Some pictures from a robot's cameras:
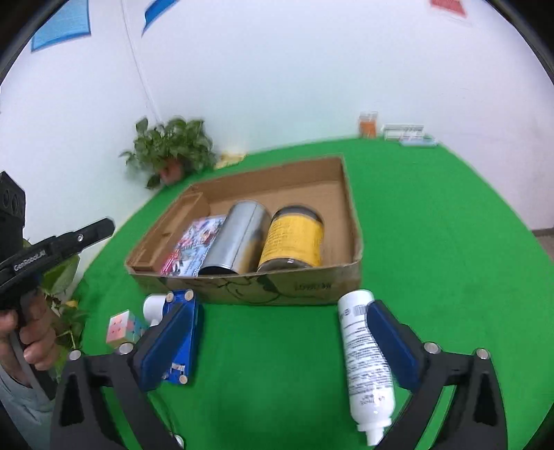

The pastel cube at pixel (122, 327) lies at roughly 25.8 cm from the camera.
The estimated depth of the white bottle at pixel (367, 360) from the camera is 17.2 cm.
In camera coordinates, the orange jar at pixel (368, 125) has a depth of 71.5 cm.
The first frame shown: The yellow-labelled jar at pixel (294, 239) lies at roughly 26.2 cm from the camera.
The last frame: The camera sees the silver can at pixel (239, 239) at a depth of 29.8 cm.
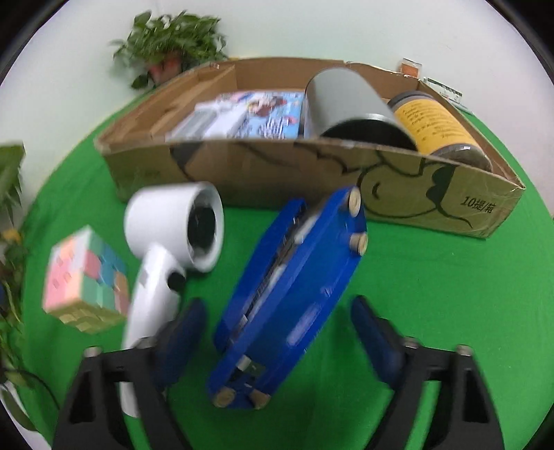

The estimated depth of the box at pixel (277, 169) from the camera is 13.3 cm.
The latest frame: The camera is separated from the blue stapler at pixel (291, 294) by 9.1 cm.
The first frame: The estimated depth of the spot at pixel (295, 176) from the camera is 50.7 cm.
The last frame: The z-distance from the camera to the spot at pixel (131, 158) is 13.6 cm.
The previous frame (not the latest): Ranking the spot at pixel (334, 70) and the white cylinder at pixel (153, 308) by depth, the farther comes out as the spot at pixel (334, 70).
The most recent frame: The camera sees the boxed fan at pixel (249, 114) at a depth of 19.7 cm.
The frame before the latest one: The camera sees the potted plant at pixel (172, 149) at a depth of 78.2 cm.
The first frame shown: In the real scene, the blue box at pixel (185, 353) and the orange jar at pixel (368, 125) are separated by 91.6 cm, point to point.
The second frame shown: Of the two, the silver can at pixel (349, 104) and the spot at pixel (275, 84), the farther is the spot at pixel (275, 84).
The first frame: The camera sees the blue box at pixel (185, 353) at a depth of 23.0 cm.
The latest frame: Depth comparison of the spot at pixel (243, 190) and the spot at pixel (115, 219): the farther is the spot at pixel (115, 219).
